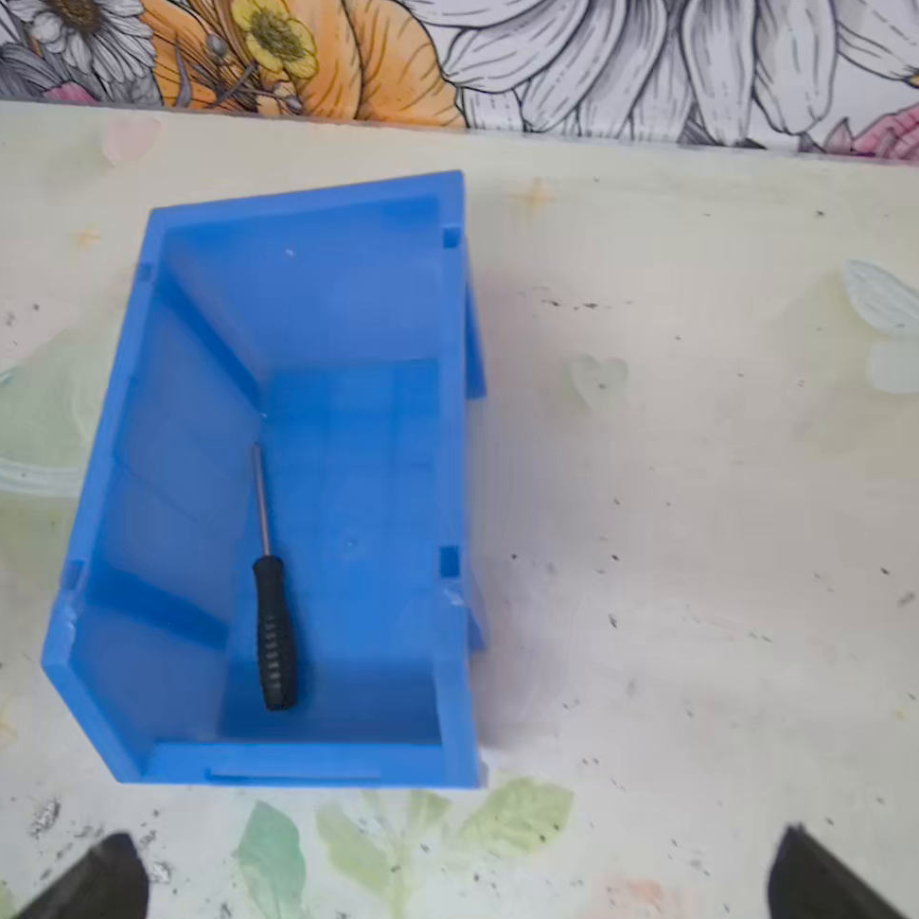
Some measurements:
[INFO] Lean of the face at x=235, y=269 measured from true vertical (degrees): 4 degrees
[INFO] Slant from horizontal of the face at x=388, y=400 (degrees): 0 degrees
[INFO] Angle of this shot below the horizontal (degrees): 63 degrees
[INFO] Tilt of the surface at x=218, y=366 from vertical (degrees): 2 degrees
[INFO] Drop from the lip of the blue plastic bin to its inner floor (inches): 4.3 inches
